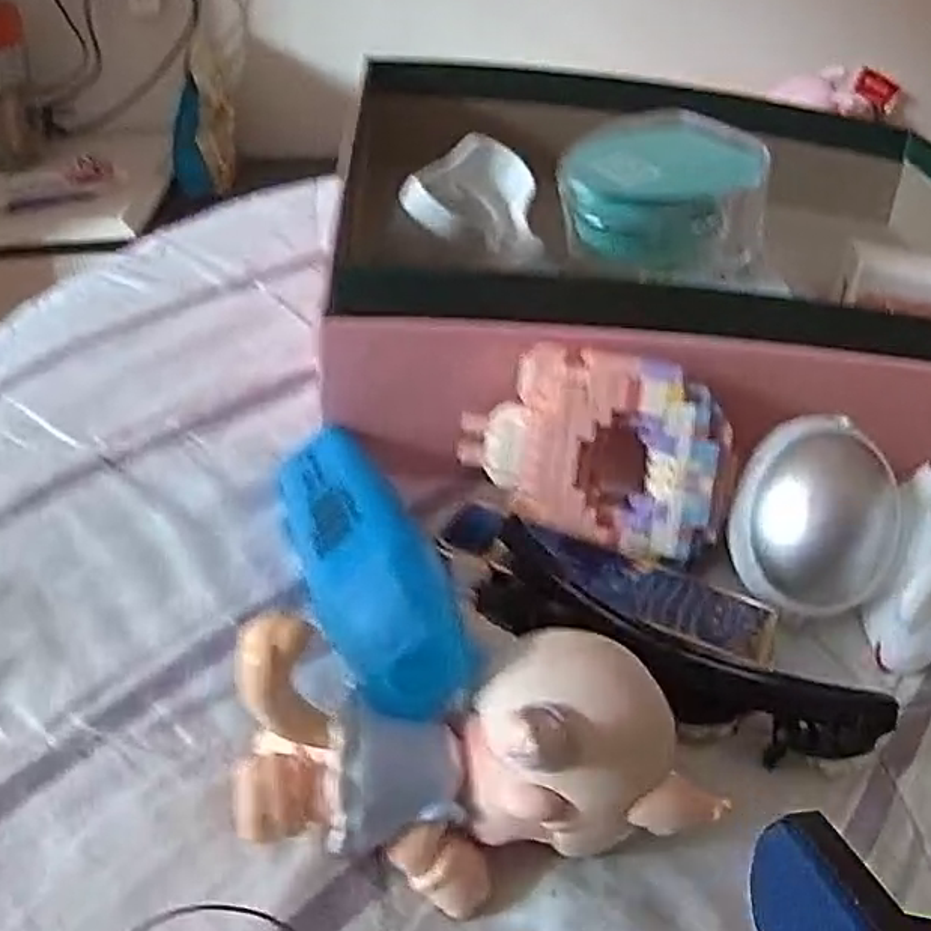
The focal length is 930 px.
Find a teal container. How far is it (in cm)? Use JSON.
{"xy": [661, 190], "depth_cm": 24.1}
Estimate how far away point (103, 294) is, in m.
0.316
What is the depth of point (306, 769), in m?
0.148
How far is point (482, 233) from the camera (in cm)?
25.5
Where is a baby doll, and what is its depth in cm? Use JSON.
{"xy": [560, 754], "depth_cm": 13.8}
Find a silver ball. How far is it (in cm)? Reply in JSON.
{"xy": [818, 489], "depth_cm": 18.7}
